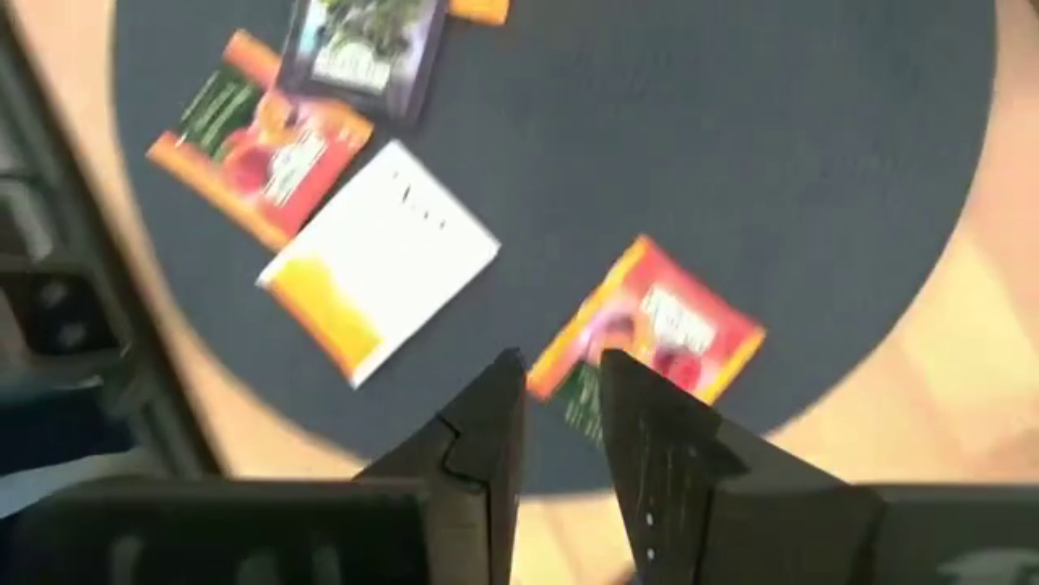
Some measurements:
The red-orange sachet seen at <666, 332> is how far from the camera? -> Close to 21.4 centimetres.
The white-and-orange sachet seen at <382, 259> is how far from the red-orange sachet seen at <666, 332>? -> Best guess: 12.1 centimetres.
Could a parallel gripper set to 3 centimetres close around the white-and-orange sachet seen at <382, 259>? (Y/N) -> N.
